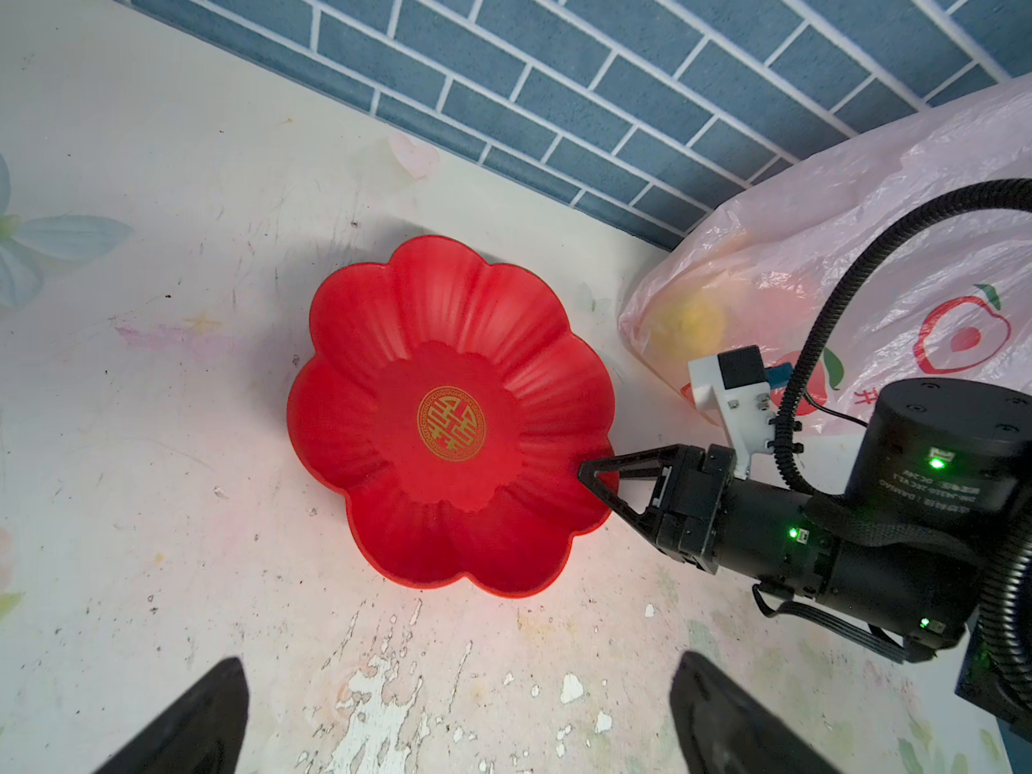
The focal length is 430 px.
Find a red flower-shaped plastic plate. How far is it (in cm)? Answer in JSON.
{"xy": [391, 302], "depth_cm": 33.0}
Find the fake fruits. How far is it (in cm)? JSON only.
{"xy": [692, 321], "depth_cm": 43.0}
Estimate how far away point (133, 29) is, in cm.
35.6
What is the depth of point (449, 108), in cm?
44.5
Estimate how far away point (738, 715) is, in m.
0.072
